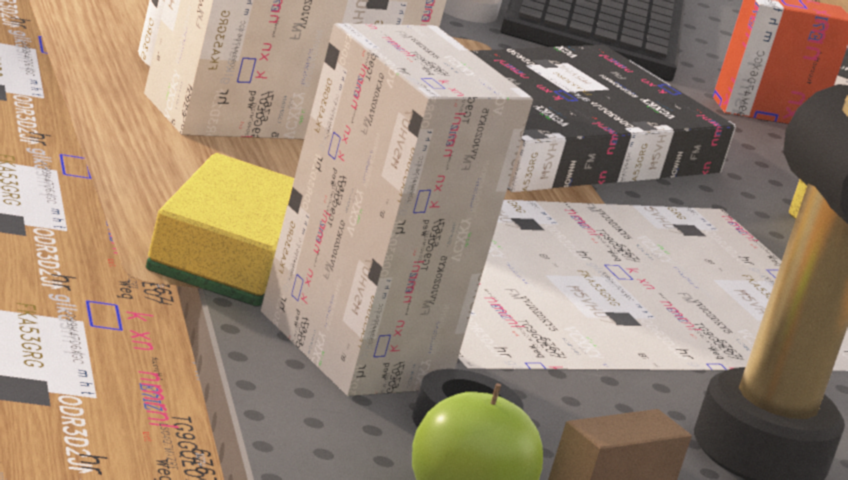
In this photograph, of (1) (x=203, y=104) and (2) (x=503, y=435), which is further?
(1) (x=203, y=104)

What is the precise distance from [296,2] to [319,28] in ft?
0.083

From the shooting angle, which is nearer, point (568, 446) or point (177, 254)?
point (568, 446)

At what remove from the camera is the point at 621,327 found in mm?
1495

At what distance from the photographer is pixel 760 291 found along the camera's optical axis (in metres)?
1.596

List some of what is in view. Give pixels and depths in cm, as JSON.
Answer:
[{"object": "sponge", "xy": [222, 229], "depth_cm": 139.0}]

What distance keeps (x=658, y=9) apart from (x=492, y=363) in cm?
66.5

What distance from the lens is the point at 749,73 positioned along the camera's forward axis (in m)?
1.872

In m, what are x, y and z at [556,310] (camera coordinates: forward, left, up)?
(1.494, -0.075, -0.040)

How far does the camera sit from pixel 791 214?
1725 millimetres

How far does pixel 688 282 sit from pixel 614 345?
0.414 ft

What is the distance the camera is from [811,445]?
1350 mm

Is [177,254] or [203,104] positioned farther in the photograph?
[203,104]

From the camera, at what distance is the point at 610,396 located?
4.627 ft

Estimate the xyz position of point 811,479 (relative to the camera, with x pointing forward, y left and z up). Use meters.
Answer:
(1.363, -0.199, -0.123)

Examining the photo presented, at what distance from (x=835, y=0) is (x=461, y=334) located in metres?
3.491

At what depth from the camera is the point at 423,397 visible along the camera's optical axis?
131.6 cm

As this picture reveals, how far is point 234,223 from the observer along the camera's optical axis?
4.596 feet
